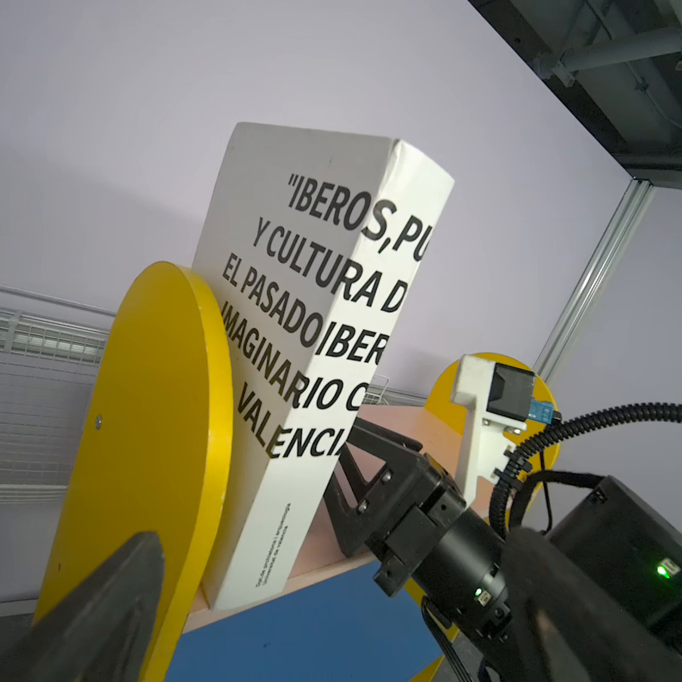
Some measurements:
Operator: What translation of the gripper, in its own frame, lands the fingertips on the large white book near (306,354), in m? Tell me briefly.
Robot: That's 0.006m to the left, 0.014m up and 0.070m forward.
